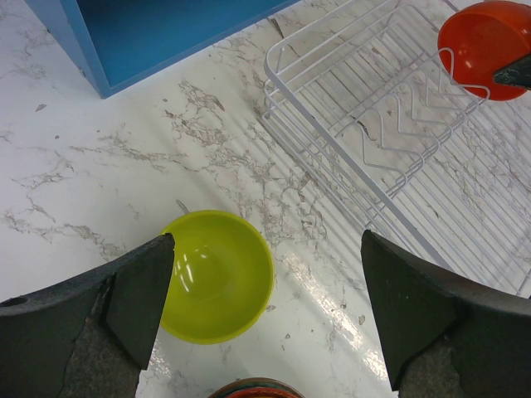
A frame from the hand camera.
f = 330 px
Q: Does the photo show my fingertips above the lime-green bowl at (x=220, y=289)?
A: Yes.
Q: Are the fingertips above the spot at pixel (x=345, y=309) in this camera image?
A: Yes.
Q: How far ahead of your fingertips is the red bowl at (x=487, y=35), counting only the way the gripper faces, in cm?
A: Roughly 26.3 cm ahead of the tips.
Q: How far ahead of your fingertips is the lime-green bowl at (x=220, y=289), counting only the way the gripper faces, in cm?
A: Roughly 5.4 cm ahead of the tips.
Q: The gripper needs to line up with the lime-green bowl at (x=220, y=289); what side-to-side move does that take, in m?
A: Maybe 0.047 m to the left.
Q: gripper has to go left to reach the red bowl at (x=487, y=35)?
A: no
